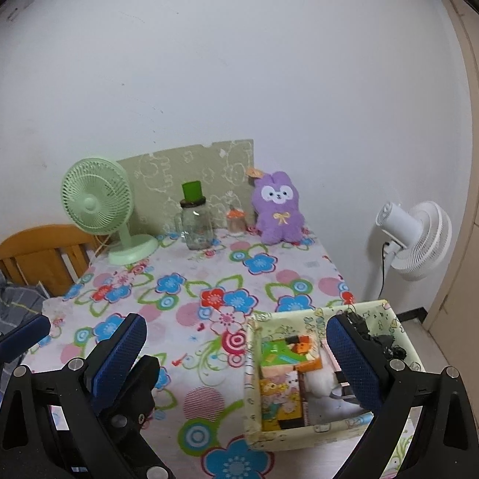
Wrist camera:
Looking at the gripper camera image, is the purple plush rabbit located at (275,196) narrower than 3 inches? Format: JSON -> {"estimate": false}
Where the green lid located at (193,193) is the reference, is the green desk fan located at (97,198) right or left of it in the photo? Format: JSON -> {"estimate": "left"}
For a robot that picked up the green lid located at (193,193), which way would it carry it to reach the white fan located at (420,233), left or right in the frame? Format: JSON -> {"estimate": "right"}
Compared with the white fan located at (420,233), is the purple plush rabbit located at (275,196) on the right or the left in the picture? Format: JSON -> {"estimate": "left"}
